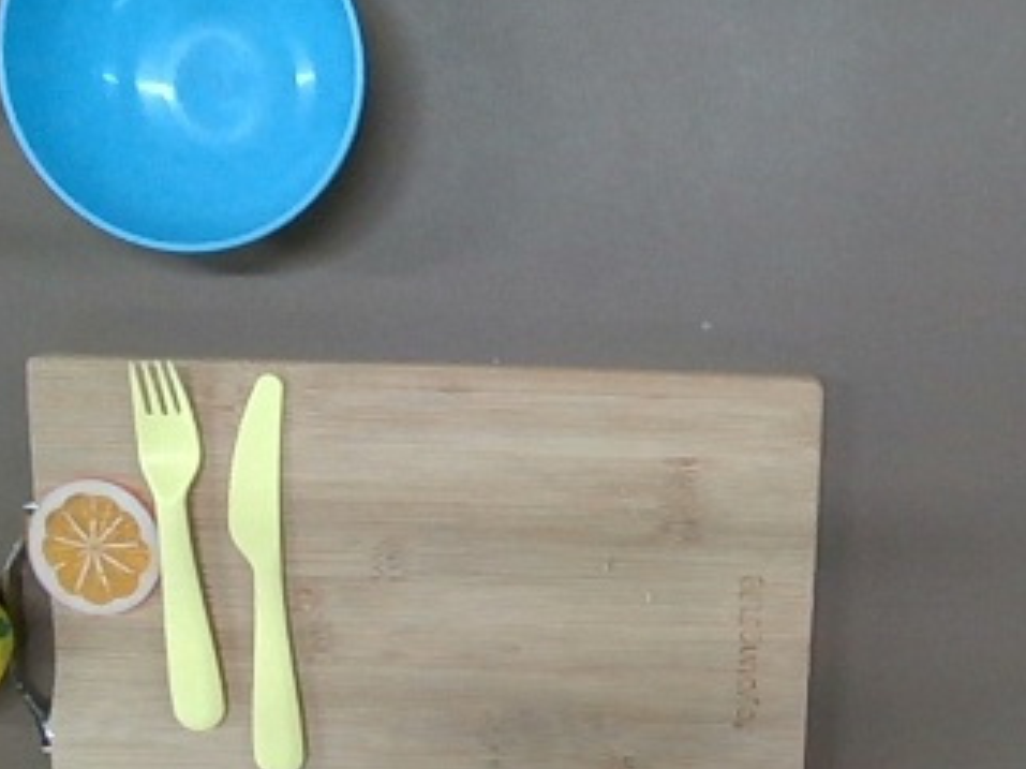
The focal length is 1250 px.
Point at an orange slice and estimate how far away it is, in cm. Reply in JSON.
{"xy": [94, 558], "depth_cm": 53.0}
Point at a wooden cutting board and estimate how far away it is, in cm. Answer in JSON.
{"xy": [551, 567], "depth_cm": 53.4}
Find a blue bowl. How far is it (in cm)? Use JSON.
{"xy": [178, 33], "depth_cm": 49.3}
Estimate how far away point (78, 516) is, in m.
0.527
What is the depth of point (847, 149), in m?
0.512
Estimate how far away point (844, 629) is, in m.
0.550
